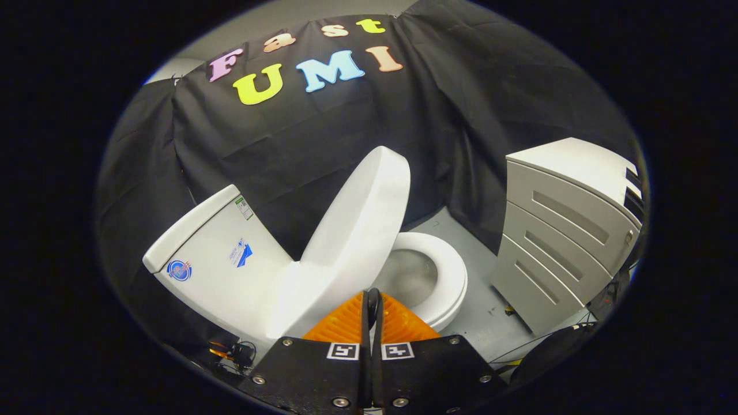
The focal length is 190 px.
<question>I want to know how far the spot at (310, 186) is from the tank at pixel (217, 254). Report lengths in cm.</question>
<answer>Looks like 76.9 centimetres.</answer>
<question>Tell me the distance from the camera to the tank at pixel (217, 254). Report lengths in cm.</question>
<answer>Its depth is about 28.6 centimetres.</answer>
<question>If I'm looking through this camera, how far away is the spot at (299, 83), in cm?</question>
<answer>77.3 centimetres.</answer>
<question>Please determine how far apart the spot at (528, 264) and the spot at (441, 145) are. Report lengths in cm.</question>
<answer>The distance is about 95.7 centimetres.</answer>
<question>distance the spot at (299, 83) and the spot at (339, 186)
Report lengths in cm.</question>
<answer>I get 78.2 centimetres.</answer>
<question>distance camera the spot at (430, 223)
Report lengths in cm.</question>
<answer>I'd say 117.8 centimetres.</answer>
